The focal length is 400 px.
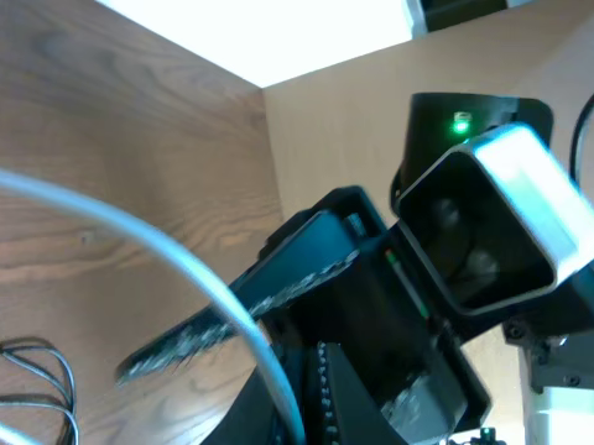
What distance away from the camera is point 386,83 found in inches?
33.08

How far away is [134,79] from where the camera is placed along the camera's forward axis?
1.880 ft

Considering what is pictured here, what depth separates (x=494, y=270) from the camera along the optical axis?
108 millimetres

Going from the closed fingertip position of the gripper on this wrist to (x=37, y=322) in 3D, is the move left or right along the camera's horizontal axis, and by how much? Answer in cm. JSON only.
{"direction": "left", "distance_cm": 25.7}

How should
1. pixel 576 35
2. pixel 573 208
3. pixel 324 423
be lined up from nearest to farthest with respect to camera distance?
1. pixel 324 423
2. pixel 573 208
3. pixel 576 35

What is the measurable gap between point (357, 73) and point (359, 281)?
0.806 meters

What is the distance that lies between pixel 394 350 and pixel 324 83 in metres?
0.836

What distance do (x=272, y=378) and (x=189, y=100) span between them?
2.236 ft

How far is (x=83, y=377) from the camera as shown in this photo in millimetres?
434

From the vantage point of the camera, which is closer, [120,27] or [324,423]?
[324,423]

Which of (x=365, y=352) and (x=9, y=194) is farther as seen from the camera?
(x=9, y=194)

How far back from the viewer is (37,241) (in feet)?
1.350

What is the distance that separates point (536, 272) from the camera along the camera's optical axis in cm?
9.5

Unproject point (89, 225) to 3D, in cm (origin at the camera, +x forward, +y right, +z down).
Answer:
(47.0, -24.1, 0.4)

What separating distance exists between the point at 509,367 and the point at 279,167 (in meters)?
0.646

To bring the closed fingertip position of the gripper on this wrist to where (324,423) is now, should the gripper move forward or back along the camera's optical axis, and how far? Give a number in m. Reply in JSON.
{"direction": "back", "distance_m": 0.030}

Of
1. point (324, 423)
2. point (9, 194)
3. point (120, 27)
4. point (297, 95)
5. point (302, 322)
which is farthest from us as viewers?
point (297, 95)

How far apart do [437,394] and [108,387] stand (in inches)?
17.32

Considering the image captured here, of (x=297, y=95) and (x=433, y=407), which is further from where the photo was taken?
(x=297, y=95)

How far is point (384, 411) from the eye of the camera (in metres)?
0.122

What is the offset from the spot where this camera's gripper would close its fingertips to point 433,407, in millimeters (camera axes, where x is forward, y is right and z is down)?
(31, 43, 25)

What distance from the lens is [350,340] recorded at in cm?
14.8

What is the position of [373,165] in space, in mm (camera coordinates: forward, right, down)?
(864, 164, -124)

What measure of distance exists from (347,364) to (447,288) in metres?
0.065

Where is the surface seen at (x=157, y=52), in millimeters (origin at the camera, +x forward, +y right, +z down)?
(627, -216, -265)

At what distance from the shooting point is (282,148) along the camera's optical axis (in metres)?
0.944

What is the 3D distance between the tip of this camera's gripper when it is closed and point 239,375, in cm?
65.1
